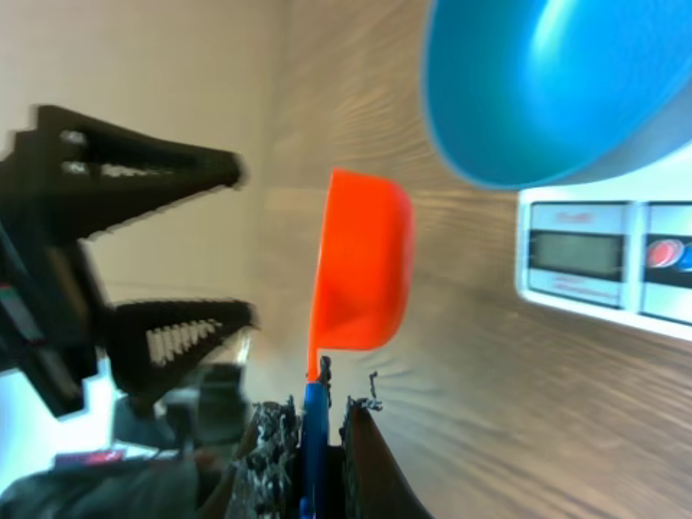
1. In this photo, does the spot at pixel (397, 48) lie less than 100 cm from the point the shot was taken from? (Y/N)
Y
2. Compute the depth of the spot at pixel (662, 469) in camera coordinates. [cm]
About 23 cm
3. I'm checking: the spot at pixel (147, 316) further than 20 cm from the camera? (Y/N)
Y
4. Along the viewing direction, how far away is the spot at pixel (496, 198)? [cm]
About 35 cm
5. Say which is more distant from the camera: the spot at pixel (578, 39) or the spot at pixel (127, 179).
The spot at pixel (578, 39)
